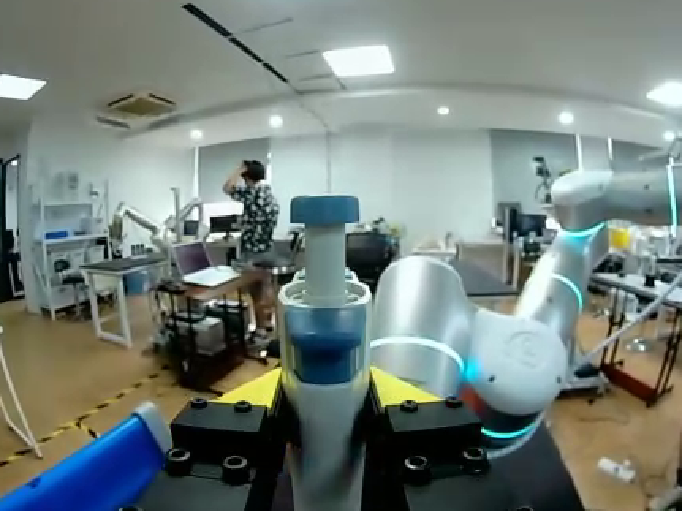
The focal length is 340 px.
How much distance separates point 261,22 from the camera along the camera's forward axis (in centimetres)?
201.6

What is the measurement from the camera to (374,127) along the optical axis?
516.2 cm

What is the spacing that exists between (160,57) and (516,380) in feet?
10.66

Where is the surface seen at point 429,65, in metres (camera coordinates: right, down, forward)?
(0.911, -1.885, 2.893)

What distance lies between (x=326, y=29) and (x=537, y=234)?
425.6 centimetres

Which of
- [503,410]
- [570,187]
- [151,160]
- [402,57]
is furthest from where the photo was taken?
[151,160]

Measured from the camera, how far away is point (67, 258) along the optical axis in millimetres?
3371

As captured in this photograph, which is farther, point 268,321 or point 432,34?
point 268,321

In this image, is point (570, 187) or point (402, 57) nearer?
point (570, 187)

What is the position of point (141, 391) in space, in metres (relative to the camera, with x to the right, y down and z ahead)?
(-1.363, 0.961, 1.893)

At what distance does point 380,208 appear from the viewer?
207.39 inches

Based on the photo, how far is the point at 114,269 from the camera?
253.1 centimetres

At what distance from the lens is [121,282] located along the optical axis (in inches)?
100.84

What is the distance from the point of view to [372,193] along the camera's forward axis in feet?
17.31

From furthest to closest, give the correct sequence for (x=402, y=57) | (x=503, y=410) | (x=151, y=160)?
(x=151, y=160) > (x=402, y=57) > (x=503, y=410)

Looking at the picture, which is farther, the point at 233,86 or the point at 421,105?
the point at 421,105

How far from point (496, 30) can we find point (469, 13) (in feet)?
1.15

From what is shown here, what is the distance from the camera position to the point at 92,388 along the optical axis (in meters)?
1.79

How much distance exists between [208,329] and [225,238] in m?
3.20

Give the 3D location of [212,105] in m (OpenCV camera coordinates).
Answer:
(-1.665, -1.971, 3.860)

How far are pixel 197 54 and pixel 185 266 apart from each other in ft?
6.13

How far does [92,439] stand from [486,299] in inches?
92.05

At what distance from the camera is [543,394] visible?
23.7cm
